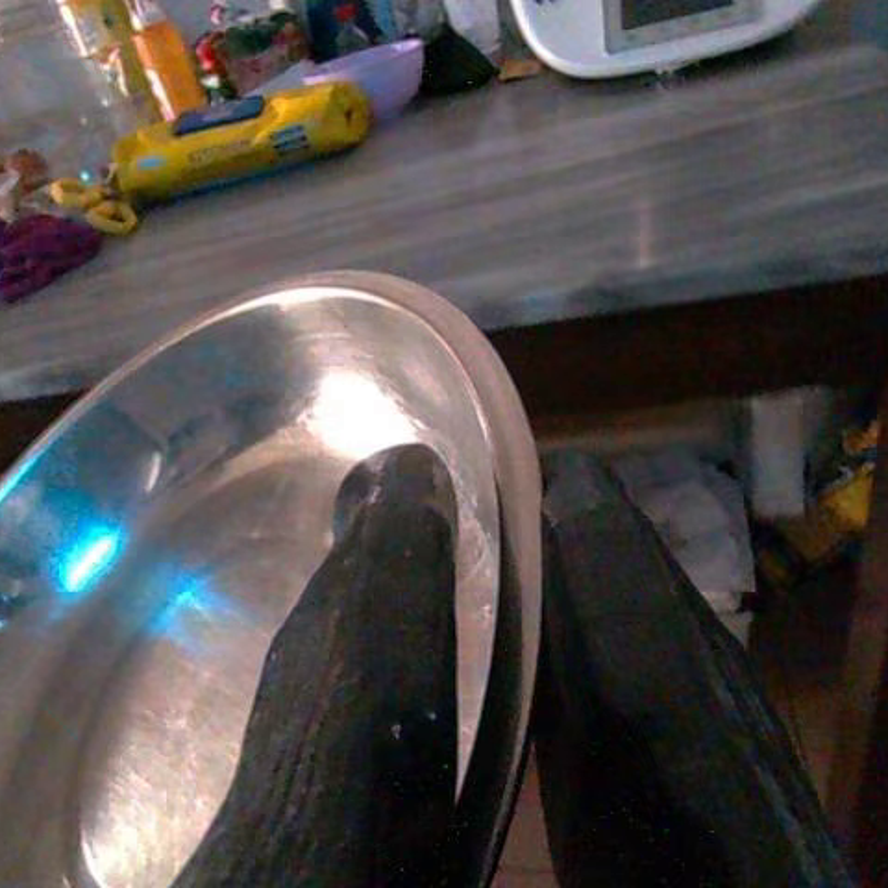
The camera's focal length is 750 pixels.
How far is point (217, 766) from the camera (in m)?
0.14
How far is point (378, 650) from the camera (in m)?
0.06
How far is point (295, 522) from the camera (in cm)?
17.1
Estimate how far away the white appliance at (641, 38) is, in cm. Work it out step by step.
Real span ≈ 20.2 cm
Endpoints: (524, 38), (770, 38)
Apparent span = 770 − 524 = 246 px
Depth = focal length × real span ÷ apparent span = 750 × 20.2 ÷ 246 = 61.6 cm
